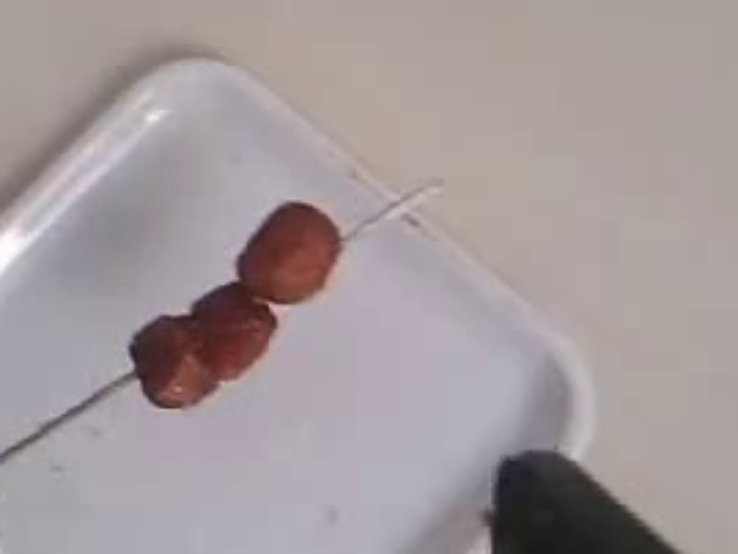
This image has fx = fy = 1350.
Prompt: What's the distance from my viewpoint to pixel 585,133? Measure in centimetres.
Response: 44.5 centimetres

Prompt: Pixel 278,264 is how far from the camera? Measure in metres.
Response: 0.405 metres

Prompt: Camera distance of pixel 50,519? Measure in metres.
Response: 0.430 metres

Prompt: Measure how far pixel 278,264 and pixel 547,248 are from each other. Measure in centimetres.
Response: 8.9 centimetres

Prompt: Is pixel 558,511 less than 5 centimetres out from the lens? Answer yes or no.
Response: no

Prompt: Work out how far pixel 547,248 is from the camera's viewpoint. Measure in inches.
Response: 17.2 inches

